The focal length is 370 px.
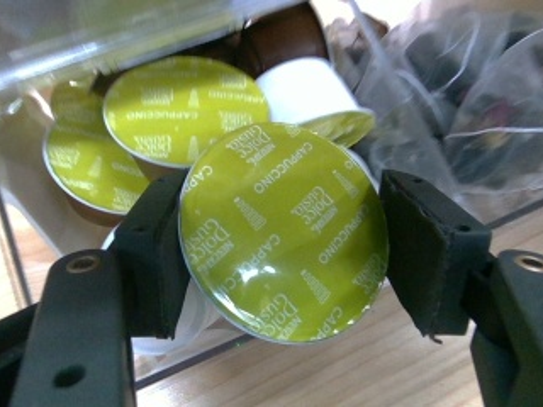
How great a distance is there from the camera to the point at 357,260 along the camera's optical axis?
7.7 centimetres

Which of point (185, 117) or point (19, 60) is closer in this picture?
point (19, 60)

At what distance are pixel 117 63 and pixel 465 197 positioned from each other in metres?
0.13

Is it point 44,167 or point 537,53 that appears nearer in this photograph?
point 44,167

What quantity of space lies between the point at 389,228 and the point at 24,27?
102 millimetres

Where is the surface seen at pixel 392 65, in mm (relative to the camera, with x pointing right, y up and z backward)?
(51, 58, -157)

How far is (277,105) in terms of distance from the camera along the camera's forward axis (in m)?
0.13

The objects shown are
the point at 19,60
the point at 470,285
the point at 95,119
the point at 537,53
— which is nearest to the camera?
the point at 470,285

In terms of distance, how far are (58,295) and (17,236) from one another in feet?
0.70

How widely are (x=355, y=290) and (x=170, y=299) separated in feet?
0.12

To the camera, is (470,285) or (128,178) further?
(128,178)

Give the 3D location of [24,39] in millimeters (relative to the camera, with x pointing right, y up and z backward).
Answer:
(-63, 42, -91)

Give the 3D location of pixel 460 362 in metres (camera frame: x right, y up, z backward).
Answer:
(0.083, -0.069, -0.162)

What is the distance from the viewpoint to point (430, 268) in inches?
2.79

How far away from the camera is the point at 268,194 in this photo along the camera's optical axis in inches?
2.97

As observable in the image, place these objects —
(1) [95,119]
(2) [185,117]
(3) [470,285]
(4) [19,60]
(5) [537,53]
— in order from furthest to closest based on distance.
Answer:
1. (5) [537,53]
2. (1) [95,119]
3. (2) [185,117]
4. (4) [19,60]
5. (3) [470,285]

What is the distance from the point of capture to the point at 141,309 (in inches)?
2.74

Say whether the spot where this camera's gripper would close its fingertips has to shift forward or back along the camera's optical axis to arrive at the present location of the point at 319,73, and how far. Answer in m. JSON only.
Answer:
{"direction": "forward", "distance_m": 0.026}

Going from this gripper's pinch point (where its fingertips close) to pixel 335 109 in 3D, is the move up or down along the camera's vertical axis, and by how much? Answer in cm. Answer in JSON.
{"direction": "up", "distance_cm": 2.7}

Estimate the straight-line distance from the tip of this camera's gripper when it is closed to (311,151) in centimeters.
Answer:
2.4

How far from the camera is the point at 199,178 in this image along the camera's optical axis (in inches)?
2.99

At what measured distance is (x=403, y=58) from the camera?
161 millimetres

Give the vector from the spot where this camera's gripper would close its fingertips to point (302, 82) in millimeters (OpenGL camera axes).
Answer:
(9, 38, -23)

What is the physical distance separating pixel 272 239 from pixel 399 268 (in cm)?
3.2

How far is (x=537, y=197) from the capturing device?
0.491 ft

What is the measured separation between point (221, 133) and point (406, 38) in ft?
0.35

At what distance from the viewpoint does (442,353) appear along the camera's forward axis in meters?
0.17
